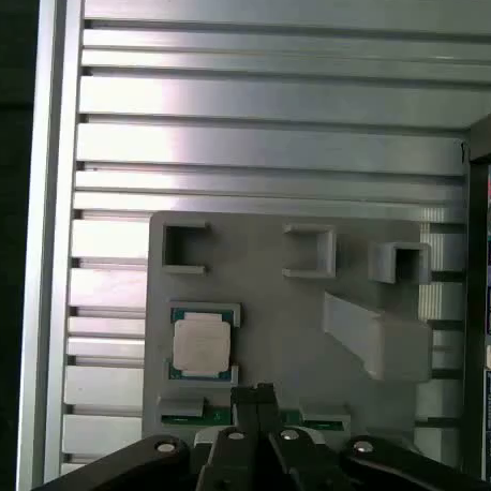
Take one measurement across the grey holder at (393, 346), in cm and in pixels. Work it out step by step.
True span ≈ 3.0 cm
Edges: (367, 371), (383, 313)
Apparent span = √((383 - 367)² + (371 - 313)²) = 60 px
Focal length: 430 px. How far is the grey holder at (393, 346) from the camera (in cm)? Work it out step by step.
Depth = focal length · true span / apparent span = 430 · 3.0 / 60 = 21.5 cm
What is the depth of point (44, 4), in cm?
35.4
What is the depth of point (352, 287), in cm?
34.0
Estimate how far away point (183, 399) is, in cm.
33.5
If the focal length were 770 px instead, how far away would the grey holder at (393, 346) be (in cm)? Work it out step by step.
Depth = focal length · true span / apparent span = 770 · 3.0 / 60 = 38.5 cm
